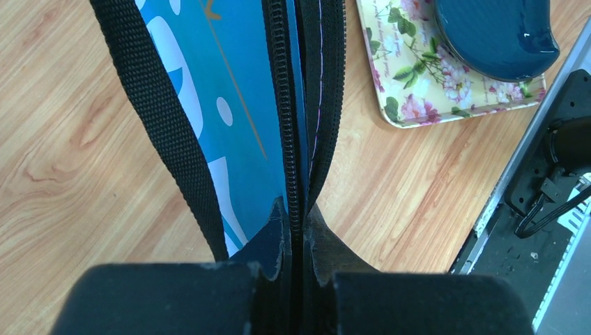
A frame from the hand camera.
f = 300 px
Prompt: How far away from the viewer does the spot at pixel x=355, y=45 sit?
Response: 12.2 inches

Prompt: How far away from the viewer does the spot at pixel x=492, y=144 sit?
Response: 13.5 inches

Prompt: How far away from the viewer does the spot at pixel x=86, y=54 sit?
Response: 10.0 inches

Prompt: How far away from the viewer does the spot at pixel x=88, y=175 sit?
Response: 9.8 inches

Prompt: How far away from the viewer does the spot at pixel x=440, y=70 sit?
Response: 12.9 inches

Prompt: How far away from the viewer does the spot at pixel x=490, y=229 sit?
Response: 13.1 inches

